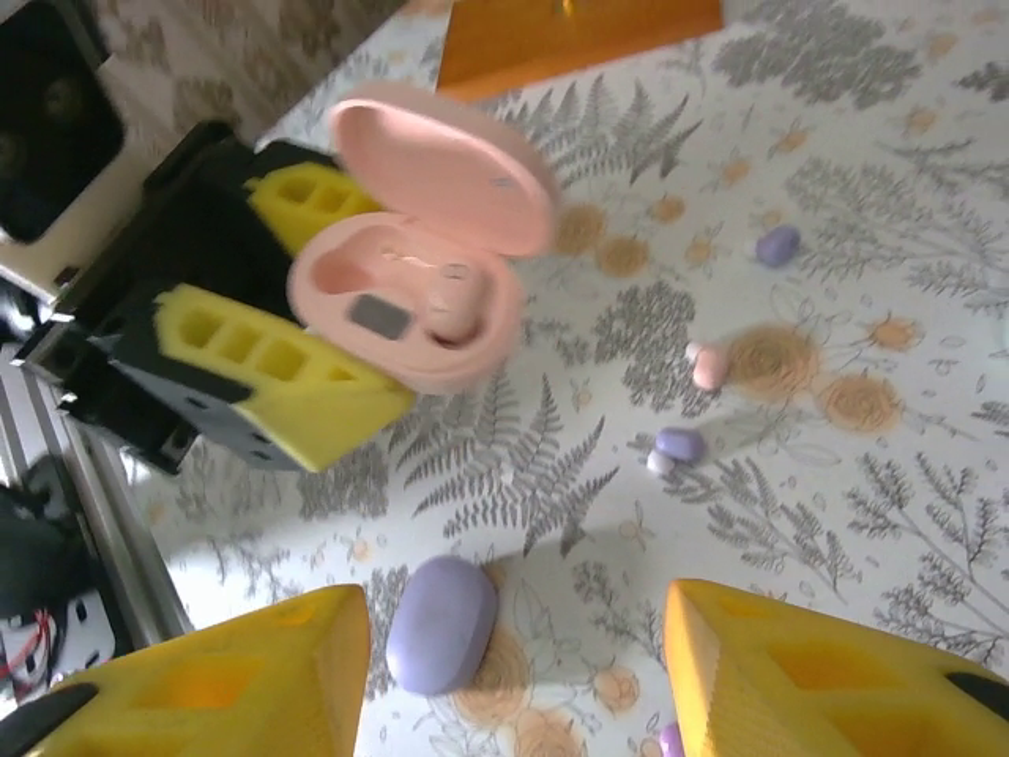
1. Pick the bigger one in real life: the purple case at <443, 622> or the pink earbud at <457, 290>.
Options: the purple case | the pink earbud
the purple case
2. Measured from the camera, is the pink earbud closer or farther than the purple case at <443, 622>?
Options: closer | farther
closer
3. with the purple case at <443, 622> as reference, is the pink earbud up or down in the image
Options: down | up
up
